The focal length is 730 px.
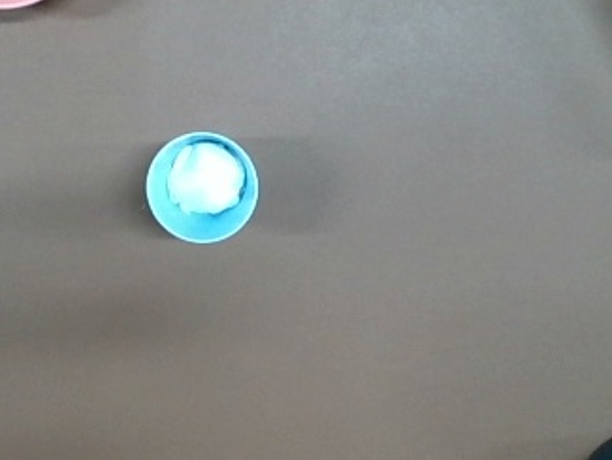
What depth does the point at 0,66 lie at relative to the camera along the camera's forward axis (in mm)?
545

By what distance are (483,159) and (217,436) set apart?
12.34 inches

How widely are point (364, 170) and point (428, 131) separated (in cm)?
5.7

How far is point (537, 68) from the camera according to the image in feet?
1.883

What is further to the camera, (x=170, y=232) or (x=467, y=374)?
(x=467, y=374)

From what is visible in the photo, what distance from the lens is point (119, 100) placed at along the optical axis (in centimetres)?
55.6

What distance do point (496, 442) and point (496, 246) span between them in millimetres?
168

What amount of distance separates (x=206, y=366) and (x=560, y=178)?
0.318 meters

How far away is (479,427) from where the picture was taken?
0.627 metres

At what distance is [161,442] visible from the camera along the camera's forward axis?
612 mm

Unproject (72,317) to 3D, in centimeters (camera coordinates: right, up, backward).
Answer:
(-19.4, -7.3, -58.6)

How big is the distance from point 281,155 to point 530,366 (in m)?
0.267

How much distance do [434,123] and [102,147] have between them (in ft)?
0.848

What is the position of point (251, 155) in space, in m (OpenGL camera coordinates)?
(-0.044, 0.058, -0.572)

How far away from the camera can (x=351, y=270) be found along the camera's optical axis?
0.595 metres

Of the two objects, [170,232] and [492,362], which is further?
[492,362]

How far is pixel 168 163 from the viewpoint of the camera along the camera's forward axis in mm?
551

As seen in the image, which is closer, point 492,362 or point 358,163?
point 358,163

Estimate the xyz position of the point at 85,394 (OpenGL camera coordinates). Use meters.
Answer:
(-0.187, -0.140, -0.600)

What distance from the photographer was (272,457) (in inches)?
24.44

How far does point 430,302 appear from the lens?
0.603 m
